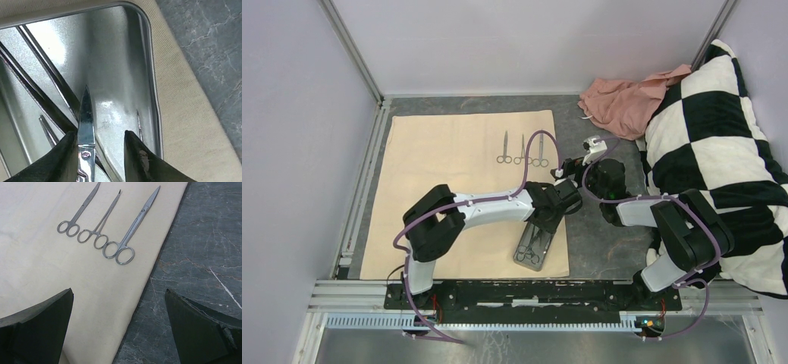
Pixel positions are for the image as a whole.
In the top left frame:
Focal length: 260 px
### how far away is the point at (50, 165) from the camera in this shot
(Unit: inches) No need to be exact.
About 4 inches.

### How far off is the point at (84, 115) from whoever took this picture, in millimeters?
About 157 millimeters.

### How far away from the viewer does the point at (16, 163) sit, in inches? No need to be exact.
About 7 inches.

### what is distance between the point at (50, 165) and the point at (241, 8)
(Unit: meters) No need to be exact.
About 0.12 meters.

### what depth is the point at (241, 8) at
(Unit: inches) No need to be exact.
About 6 inches.

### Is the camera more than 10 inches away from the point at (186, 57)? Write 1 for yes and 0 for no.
0

